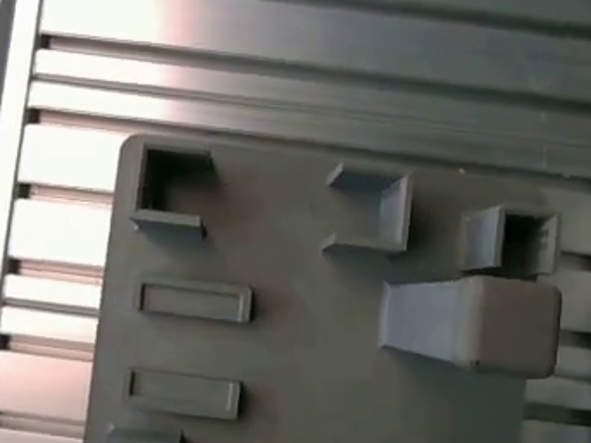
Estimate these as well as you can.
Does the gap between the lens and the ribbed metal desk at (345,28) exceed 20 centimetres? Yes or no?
yes
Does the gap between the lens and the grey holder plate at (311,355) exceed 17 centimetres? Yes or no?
yes
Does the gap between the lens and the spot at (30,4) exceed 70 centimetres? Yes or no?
no
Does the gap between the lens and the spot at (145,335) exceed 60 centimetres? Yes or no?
no
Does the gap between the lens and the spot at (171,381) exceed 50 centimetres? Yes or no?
no
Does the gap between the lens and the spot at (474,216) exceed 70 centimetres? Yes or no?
no
